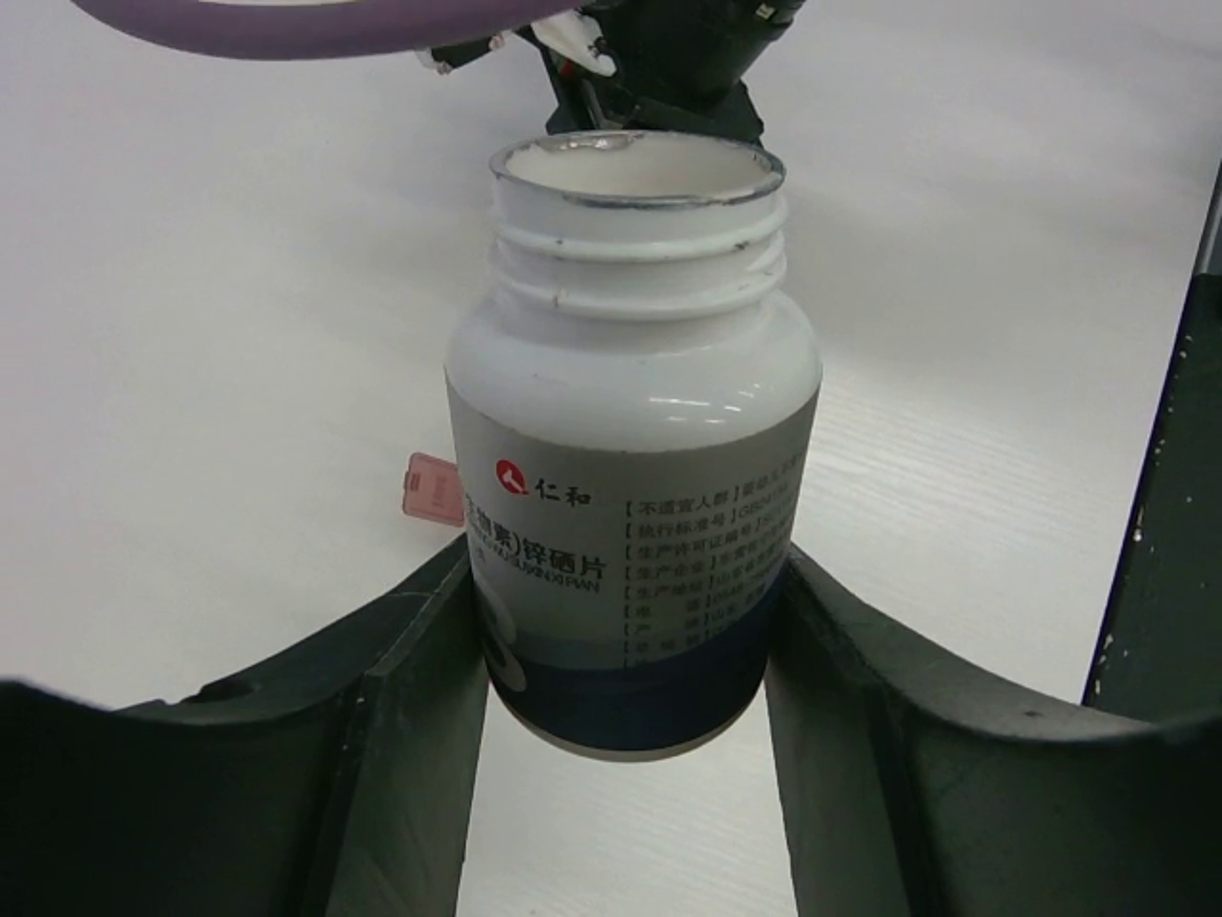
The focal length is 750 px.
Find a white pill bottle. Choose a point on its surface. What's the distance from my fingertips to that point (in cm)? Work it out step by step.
Where the fingertips would meet: pixel (625, 556), depth ≈ 14.9 cm
White pill bottle: pixel (634, 373), depth ≈ 8.1 cm
Ahead = object depth - fingertip depth = 8.1 - 14.9 = -6.8 cm
Right of the fingertips ≈ 0.1 cm
Down from the fingertips ≈ -2.8 cm
Total distance = sqrt(ahead^2 + right^2 + down^2) = sqrt((-6.8)^2 + 0.1^2 + (-2.8)^2) = 7.4 cm
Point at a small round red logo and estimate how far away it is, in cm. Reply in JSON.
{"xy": [510, 476], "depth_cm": 8.8}
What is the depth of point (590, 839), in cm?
33.9
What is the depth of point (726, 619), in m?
0.102
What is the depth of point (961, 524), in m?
0.368
